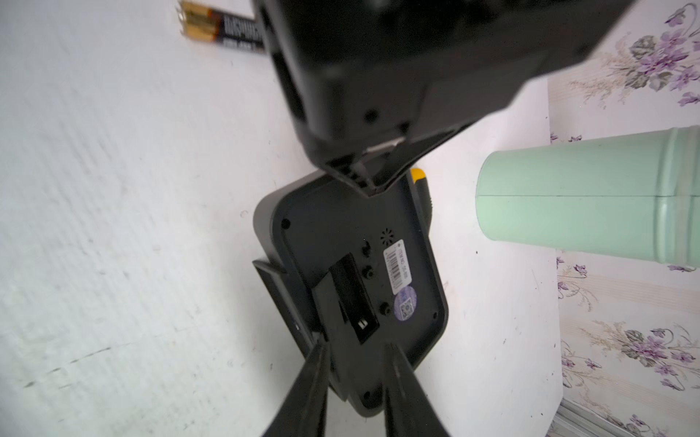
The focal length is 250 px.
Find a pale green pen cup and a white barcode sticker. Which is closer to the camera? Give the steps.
Pale green pen cup: at (606, 196), depth ≈ 20.0 cm
White barcode sticker: at (395, 254), depth ≈ 16.6 cm
Compare the depths: 16.6 < 20.0
Closer: white barcode sticker
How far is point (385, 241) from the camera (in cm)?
16.0
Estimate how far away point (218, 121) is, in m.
0.134
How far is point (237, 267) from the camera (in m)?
0.144
